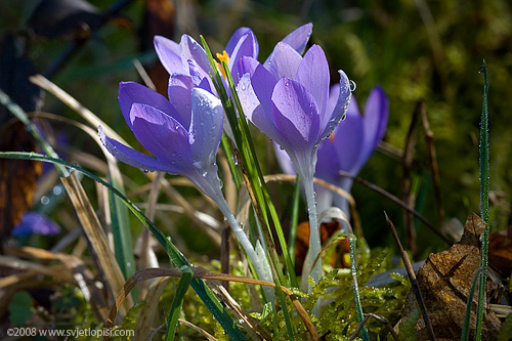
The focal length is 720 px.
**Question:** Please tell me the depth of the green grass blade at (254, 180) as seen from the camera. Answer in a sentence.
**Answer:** The z-distance from the camera to the green grass blade at (254, 180) is 28.7cm.

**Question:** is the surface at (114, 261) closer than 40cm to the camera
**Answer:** yes

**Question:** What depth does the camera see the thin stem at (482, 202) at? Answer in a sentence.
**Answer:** The thin stem at (482, 202) is at a depth of 26.8cm.

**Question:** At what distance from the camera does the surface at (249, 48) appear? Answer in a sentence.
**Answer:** The range from the camera to the surface at (249, 48) is 28.2cm.

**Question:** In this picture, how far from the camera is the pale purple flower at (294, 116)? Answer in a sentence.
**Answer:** Seen from the camera, the pale purple flower at (294, 116) lies at a depth of 26.0cm.

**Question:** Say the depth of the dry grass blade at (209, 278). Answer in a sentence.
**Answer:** Along the camera's viewing axis, the dry grass blade at (209, 278) is 27.5cm out.

